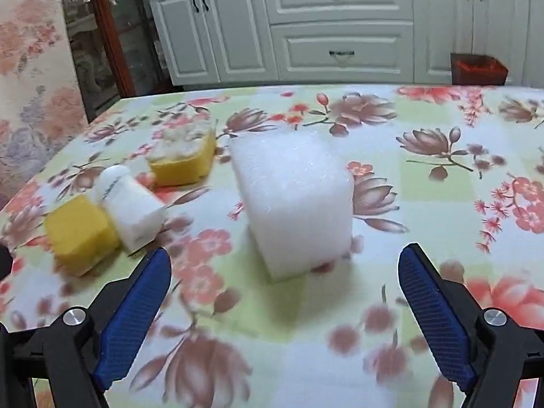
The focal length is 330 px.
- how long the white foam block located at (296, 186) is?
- around 79 mm
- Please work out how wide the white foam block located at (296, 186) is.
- around 54 mm
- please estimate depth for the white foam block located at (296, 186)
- around 157 mm
